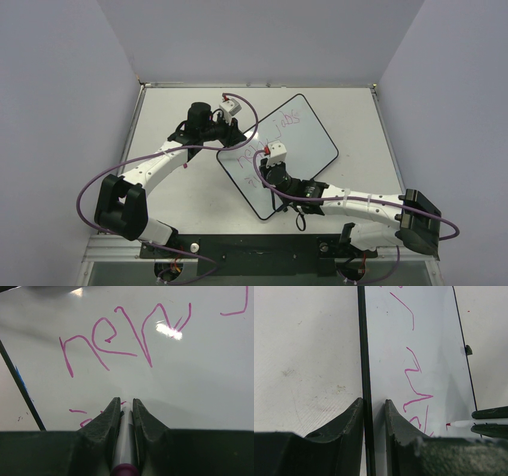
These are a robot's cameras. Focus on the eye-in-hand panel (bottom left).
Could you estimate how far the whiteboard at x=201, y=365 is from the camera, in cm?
17.8cm from the camera.
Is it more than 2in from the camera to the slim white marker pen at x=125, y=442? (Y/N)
Y
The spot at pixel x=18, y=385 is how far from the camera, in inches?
That's 6.9in.
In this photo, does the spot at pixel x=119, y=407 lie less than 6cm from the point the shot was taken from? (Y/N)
N
